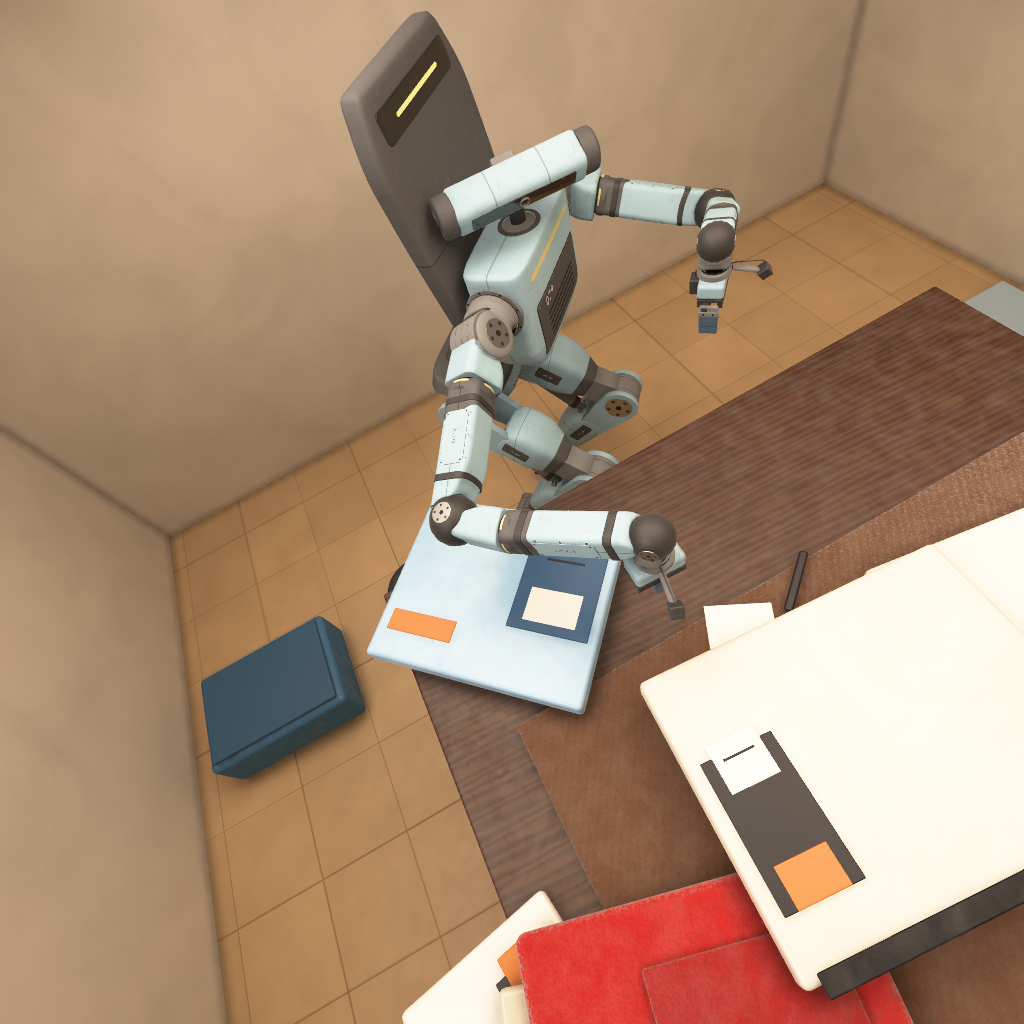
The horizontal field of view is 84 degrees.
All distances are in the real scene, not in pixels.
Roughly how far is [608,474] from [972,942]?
102.1cm

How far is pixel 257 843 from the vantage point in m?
1.901

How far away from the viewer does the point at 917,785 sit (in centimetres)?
85.5

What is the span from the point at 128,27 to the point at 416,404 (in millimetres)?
1604

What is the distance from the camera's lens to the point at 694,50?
216.7 cm

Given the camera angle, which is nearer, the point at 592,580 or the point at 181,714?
the point at 592,580

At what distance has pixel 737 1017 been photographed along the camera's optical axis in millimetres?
791

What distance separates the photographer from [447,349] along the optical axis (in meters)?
1.703

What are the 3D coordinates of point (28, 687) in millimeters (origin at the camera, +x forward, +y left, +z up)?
(1622, 1379, -501)

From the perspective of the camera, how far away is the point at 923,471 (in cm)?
122.0

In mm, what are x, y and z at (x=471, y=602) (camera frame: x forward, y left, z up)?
(1264, 90, -201)

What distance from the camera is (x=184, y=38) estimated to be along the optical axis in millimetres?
1550

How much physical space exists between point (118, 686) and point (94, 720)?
0.180 meters

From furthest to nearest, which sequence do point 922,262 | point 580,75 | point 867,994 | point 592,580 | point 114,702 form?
1. point 922,262
2. point 580,75
3. point 114,702
4. point 592,580
5. point 867,994

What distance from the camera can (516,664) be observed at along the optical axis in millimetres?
1162

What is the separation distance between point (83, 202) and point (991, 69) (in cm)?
309.4

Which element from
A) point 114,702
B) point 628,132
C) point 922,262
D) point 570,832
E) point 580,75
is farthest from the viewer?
point 922,262

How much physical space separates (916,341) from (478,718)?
1.374m

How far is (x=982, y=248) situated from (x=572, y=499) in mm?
2332

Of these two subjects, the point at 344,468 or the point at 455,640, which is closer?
the point at 455,640

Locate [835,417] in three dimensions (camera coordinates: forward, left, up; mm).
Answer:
(1340, -762, 223)

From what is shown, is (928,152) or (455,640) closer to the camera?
(455,640)

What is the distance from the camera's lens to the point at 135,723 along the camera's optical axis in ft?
6.325
